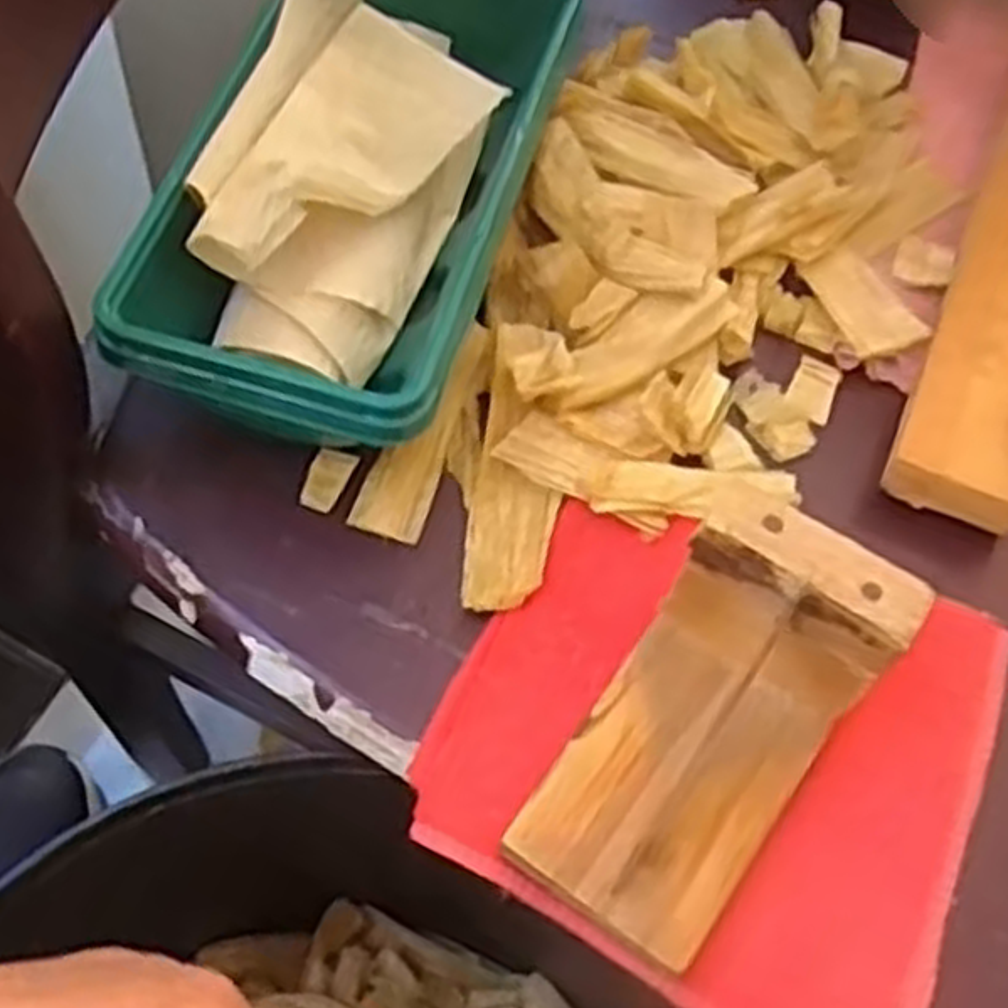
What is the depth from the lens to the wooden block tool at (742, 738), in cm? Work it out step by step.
Opposite edges: (842, 535), (583, 915)
Real size across the line of sight ≈ 12.6 cm
Size in the image = √((842 − 583)² + (915 − 535)²) = 460 px
Focal length ≈ 1220 px
Distance = focal length × real size / size in the image = 1220 × 12.6 / 460 = 33.4 cm
